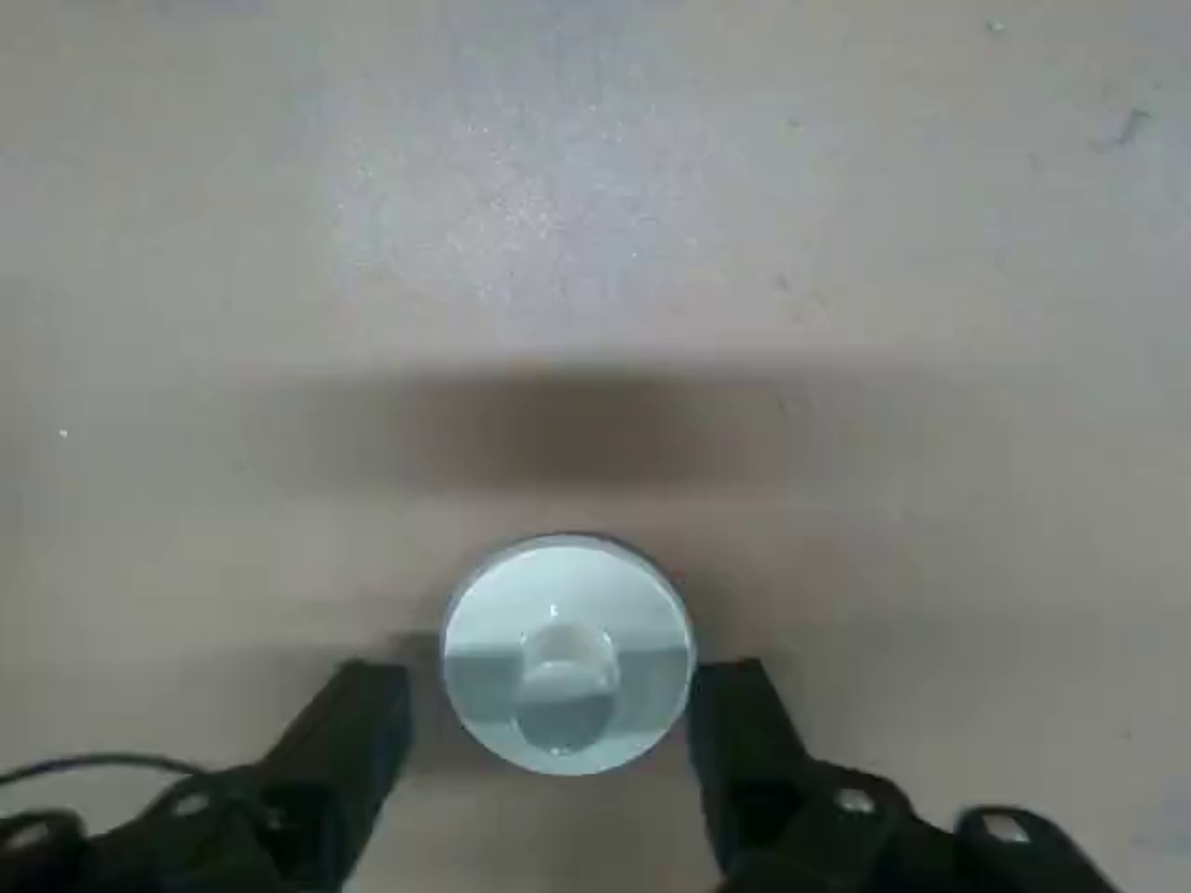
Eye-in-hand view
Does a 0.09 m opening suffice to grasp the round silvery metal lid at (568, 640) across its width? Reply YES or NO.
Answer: YES.
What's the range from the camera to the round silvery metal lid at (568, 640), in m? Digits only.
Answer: 0.169
